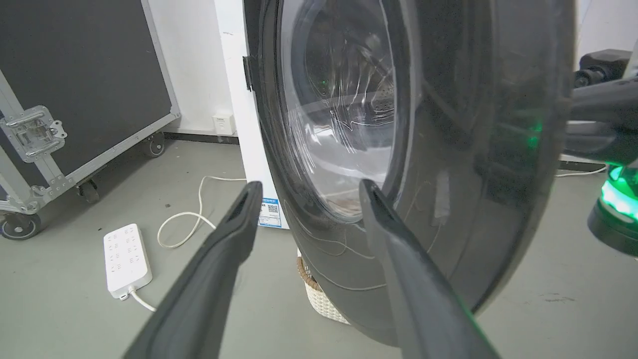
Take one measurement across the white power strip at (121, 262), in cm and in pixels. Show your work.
Real size ≈ 10.4 cm
Edges: (105, 267), (146, 256)
Size in the image = √((146 - 105)² + (267 - 256)²) = 42 px
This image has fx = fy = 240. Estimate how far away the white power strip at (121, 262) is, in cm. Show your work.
Distance = focal length · real size / size in the image = 240 · 10.4 / 42 = 59.4 cm
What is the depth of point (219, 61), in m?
1.039
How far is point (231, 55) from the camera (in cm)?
46.6
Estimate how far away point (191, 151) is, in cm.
122.2
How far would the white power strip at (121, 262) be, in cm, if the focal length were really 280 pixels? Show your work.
Distance = focal length · real size / size in the image = 280 · 10.4 / 42 = 69.3 cm
